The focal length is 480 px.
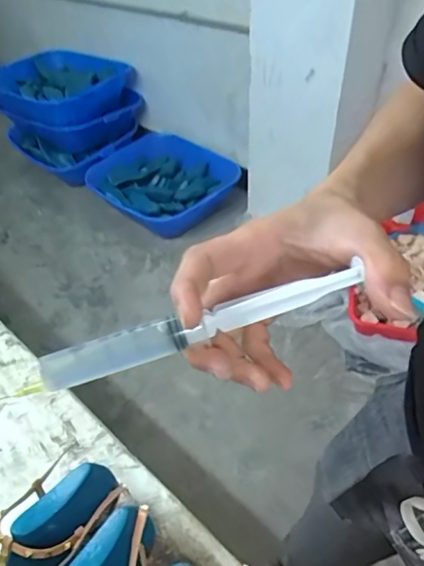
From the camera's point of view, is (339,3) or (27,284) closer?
(339,3)

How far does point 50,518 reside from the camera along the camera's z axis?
47.5 cm

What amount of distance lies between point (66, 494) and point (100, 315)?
115.1 centimetres

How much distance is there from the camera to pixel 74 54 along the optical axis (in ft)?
7.408

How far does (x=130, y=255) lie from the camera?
1831 millimetres

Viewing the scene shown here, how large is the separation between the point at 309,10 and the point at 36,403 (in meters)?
1.176

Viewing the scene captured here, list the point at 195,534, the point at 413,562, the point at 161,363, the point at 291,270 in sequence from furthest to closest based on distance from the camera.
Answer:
the point at 161,363
the point at 195,534
the point at 413,562
the point at 291,270

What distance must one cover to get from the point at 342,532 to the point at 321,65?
1171 mm

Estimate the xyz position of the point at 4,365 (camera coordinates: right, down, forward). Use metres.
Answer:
(-0.347, 0.137, 0.764)

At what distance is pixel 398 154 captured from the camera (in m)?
0.389

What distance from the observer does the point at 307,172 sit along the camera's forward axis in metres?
1.498

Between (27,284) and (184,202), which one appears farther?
(184,202)

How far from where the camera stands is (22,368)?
75.8 centimetres

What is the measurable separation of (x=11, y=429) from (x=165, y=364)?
841 millimetres

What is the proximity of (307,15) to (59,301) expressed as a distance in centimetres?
112.9

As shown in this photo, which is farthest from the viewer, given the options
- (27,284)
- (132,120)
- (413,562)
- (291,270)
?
(132,120)

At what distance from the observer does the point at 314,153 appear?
1464mm

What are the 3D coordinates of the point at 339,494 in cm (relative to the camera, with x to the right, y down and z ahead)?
(16.3, 27.1, 59.9)

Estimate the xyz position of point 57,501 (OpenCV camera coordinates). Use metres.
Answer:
(-0.167, 0.237, 0.486)

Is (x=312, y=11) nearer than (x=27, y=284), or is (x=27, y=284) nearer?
(x=312, y=11)

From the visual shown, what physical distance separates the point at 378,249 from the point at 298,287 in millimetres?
45

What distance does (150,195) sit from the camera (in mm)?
2012

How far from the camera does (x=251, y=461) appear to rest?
1309 millimetres
